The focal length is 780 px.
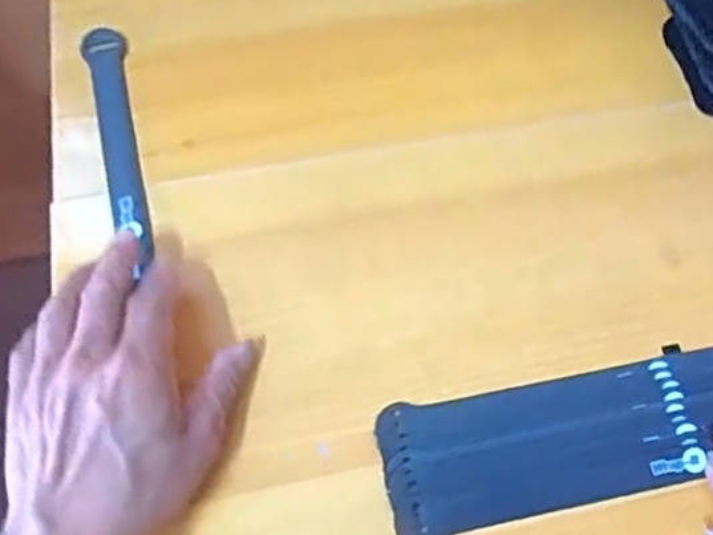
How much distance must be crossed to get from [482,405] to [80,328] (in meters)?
0.20

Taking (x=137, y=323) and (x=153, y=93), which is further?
(x=153, y=93)

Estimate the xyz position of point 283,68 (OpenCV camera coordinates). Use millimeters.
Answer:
(-43, -130, 562)

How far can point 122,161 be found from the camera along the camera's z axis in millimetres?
524

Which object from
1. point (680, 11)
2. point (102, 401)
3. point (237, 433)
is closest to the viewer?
point (102, 401)

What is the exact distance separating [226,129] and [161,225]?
0.273 feet

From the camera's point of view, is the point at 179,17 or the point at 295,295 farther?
the point at 179,17

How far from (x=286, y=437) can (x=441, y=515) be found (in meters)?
0.09

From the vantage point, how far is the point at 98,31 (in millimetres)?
575

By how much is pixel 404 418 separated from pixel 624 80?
0.28 metres

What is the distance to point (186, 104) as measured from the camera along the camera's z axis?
1.795 feet

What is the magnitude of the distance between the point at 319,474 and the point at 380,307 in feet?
0.33

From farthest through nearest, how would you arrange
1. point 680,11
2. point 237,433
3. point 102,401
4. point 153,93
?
point 153,93
point 680,11
point 237,433
point 102,401

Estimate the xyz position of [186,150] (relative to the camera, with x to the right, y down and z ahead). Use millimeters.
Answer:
(-100, -69, 526)

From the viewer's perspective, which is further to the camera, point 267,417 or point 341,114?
point 341,114

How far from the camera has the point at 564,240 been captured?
0.46 meters

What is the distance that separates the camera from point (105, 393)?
380 mm

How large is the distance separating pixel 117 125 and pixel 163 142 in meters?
0.03

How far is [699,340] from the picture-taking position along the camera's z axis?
41.5 centimetres

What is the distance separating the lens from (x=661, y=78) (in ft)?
1.67

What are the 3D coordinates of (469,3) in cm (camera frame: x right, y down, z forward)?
(8.3, -18.4, 57.2)

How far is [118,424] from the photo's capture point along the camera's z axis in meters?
0.38

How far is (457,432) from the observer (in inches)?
16.08
